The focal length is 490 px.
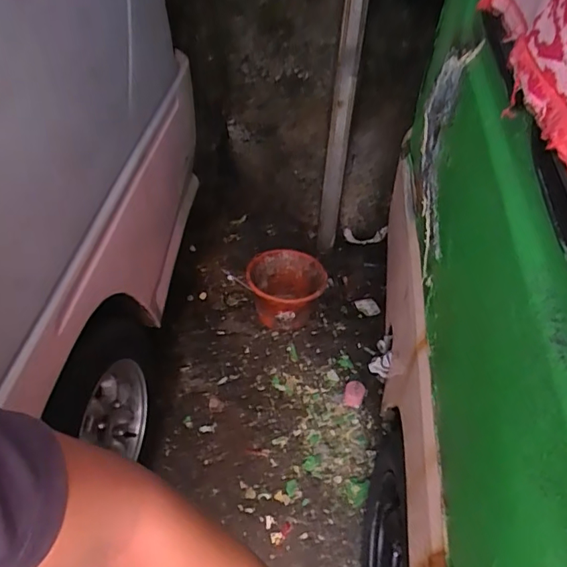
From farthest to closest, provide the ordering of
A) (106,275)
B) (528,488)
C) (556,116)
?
(106,275), (556,116), (528,488)

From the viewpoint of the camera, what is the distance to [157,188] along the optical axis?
124.0cm

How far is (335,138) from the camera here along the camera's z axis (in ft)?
5.380

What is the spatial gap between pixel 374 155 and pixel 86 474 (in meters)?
1.618

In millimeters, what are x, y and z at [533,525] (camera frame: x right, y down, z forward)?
(188, 182, 370)

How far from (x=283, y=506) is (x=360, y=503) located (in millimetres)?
207

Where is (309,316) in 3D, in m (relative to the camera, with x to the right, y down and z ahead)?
(0.091, 0.114, 1.727)

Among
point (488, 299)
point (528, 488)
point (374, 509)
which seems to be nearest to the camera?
point (528, 488)

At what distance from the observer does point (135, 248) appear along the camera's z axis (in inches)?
44.95

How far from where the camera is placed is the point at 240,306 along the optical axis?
1.761 meters

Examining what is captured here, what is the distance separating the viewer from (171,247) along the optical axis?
1.327m

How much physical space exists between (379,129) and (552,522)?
59.63 inches

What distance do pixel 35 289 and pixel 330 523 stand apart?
0.937 m

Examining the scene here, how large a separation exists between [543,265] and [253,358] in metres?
1.269

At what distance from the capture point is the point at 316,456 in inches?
54.67

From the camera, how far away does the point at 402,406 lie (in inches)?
35.83

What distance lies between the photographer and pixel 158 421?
1454 mm

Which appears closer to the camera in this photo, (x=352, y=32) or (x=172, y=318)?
(x=352, y=32)

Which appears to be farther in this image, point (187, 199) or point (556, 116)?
point (187, 199)

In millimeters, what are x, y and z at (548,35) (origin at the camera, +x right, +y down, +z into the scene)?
(240, -225, 446)

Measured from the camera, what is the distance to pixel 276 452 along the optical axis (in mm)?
1390

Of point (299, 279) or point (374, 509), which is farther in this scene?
point (299, 279)

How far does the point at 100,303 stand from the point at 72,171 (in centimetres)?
26.8
